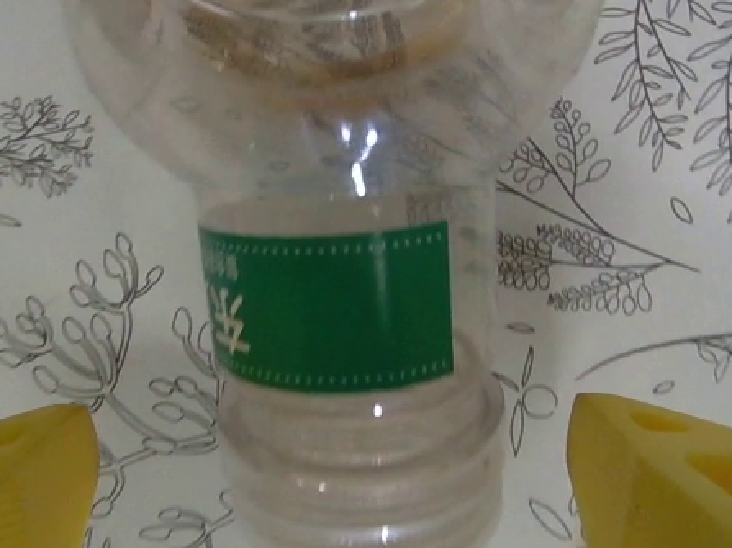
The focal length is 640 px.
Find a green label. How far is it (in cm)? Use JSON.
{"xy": [326, 311], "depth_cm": 7.1}
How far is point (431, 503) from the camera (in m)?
0.08
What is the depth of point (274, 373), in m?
0.07
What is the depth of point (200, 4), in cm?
11.2
